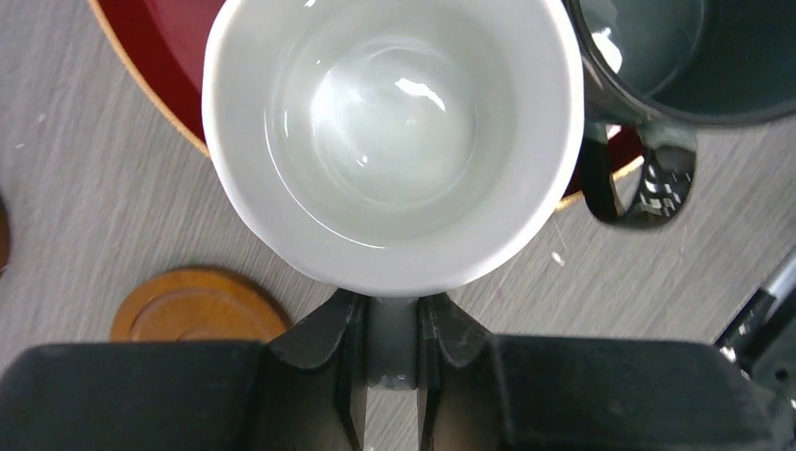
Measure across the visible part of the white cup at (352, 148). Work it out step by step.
Real span ≈ 8.4 cm
Edges: (208, 148), (578, 148)
Apparent span = 578 - 208 = 370 px
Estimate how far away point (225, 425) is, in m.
0.039
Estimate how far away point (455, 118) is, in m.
0.119
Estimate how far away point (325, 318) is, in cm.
9.5
